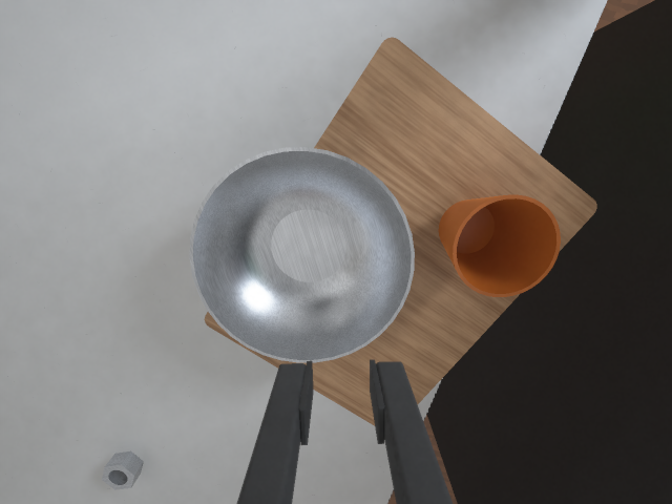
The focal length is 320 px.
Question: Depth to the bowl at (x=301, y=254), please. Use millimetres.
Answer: I'd say 348 mm.

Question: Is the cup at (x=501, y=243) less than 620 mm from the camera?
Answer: Yes.

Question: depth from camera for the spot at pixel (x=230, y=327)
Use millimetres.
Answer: I'd estimate 307 mm.

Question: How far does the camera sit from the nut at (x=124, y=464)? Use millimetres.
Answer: It's roughly 412 mm from the lens.

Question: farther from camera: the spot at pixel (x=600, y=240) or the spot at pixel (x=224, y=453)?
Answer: The spot at pixel (x=600, y=240) is further away.

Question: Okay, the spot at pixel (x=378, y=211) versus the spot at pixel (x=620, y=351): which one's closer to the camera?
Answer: The spot at pixel (x=378, y=211) is nearer the lens.

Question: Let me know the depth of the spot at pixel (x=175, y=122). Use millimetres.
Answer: Somewhere near 319 mm.

